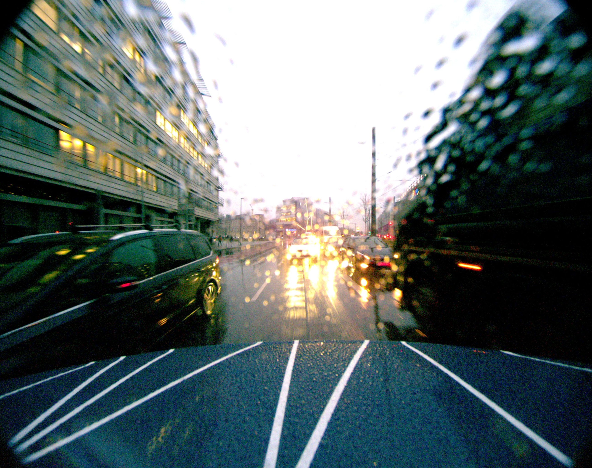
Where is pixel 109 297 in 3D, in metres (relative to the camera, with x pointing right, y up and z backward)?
(-1.89, -0.62, -2.09)

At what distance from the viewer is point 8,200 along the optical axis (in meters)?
9.86

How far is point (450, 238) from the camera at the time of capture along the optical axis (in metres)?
2.44

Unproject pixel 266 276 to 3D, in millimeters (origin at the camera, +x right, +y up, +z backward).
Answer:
(-1299, -1681, -8766)

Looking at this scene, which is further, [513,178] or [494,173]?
[494,173]

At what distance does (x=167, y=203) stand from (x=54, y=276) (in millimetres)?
21741

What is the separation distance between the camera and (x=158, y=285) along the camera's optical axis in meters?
2.80

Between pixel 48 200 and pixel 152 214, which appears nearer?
pixel 48 200

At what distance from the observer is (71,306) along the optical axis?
1.88m

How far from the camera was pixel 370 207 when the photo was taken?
63.9ft

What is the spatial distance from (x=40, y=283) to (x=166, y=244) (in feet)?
5.01

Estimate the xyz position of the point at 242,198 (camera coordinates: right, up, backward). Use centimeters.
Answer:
(-1007, 699, -3858)

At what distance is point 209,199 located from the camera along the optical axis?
35.3m

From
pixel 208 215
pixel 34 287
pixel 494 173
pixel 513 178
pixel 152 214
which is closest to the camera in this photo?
pixel 513 178

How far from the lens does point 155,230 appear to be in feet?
66.5

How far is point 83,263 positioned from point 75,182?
14774mm

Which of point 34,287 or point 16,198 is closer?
point 34,287

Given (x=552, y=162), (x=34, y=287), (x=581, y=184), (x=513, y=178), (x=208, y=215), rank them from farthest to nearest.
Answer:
(x=208, y=215) → (x=34, y=287) → (x=513, y=178) → (x=552, y=162) → (x=581, y=184)

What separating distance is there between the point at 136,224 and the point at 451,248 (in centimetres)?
2301

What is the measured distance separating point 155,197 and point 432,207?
902 inches

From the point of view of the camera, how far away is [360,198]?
19778 mm

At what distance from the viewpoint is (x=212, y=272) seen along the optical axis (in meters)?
4.36

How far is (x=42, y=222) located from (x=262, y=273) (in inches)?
505
